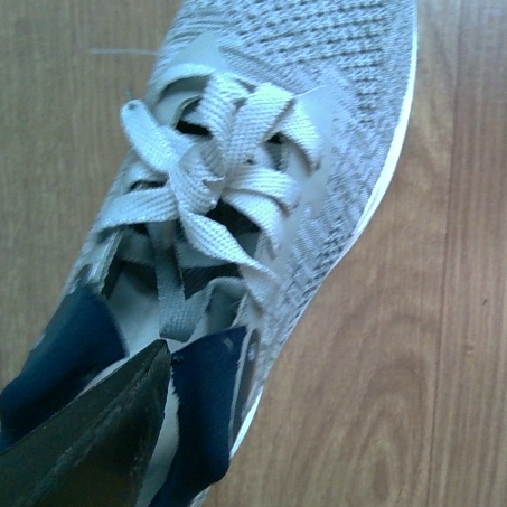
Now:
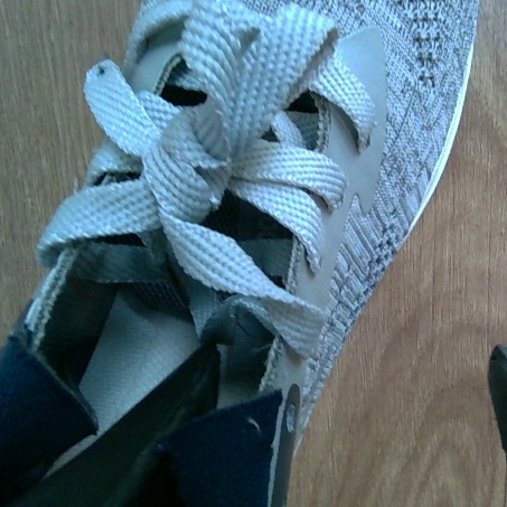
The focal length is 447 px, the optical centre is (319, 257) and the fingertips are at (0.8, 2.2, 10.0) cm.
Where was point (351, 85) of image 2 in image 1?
[305, 128]
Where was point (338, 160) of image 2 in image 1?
[296, 178]
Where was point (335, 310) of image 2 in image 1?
[289, 288]
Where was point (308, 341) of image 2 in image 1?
[269, 298]
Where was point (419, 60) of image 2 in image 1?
[360, 109]
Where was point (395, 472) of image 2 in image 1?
[341, 437]
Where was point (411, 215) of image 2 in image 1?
[354, 222]
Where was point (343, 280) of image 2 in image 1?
[296, 266]
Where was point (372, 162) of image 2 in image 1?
[320, 181]
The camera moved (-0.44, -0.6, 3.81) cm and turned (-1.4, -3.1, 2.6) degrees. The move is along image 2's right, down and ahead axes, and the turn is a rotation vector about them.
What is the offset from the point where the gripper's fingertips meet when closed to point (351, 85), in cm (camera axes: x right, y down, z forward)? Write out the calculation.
In image 1: (305, 128)
Lens distortion: small
Corrected for the turn = (305, 128) rotated by (1.4, 3.1, -2.6) degrees = (323, 116)
Shift in y = 116 − 85 = 31 px
Pixels from centre = 116 − 257 = -141 px
Depth = (focal length × move down − pixels from centre × move ahead) / shift = (447 × (-0.6) − (-141) × 3.81) / 31 = (-268.2 − (-537.21)) / 31 = 269.01 / 31 = 8.7 cm
Right of the camera = (x − centre x) × depth / focal length = (351 − 319) × 8.7 / 447 = 0.6 cm
Down from the camera = (y − centre y) × depth / focal length = (85 − 257) × 8.7 / 447 = -3.3 cm
Offset = (right, down, depth) − fingertips = (0.6, -3.3, 8.7) − (0.8, 2.2, 10.0) = (-0.2, -5.5, -1.3) cm
Between the fingers? no
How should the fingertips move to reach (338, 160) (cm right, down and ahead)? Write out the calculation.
In image 1: (296, 178)
Lens distortion: small
Corrected for the turn = (296, 178) rotated by (1.4, 3.1, -2.6) degrees = (316, 167)
Shift in x = 316 − 338 = -22 px
Pixels from centre = 316 − 319 = -3 px
Depth = (focal length × move right − pixels from centre × move ahead) / shift = (447 × (-0.44) − (-3) × 3.81) / (-22) = (-196.68 − (-11.43)) / (-22) = -185.25 / (-22) = 8.4 cm
Right of the camera = (x − centre x) × depth / focal length = (338 − 319) × 8.4 / 447 = 0.4 cm
Down from the camera = (y − centre y) × depth / focal length = (160 − 257) × 8.4 / 447 = -1.8 cm
Offset = (right, down, depth) − fingertips = (0.4, -1.8, 8.4) − (0.8, 2.2, 10.0) = (-0.4, -4.0, -1.6) cm
Between the fingers? no
